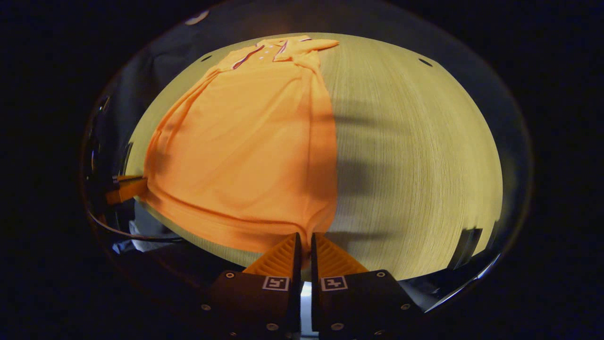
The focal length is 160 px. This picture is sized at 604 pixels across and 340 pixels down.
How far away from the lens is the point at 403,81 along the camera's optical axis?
176 millimetres

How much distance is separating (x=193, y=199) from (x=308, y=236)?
143mm

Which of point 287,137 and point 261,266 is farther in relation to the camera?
point 287,137

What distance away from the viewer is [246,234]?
134 millimetres

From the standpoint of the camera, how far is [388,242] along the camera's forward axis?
115 millimetres

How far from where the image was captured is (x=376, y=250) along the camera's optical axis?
0.375 feet

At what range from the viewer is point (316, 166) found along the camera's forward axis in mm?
144

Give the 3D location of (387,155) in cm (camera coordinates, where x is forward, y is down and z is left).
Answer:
(14.1, -2.2, -8.9)

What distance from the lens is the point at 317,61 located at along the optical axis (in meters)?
0.204

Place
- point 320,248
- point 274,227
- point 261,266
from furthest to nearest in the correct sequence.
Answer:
point 274,227
point 320,248
point 261,266

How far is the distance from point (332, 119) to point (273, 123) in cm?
6.7

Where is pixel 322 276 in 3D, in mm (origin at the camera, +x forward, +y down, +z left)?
(74, 72, -12)

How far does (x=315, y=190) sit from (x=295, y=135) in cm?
6.8

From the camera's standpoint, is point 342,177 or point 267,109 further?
point 267,109

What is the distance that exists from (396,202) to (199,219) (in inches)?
8.50

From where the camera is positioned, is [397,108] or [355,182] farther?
[397,108]

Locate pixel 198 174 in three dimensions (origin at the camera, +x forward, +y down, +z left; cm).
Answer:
(15.5, 0.1, 12.8)

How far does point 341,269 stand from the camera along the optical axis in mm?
79

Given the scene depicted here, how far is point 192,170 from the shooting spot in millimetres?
158

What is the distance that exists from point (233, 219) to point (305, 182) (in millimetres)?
86

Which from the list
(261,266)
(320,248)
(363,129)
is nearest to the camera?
(261,266)

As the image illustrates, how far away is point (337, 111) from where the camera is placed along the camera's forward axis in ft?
0.539

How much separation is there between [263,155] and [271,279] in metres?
0.128
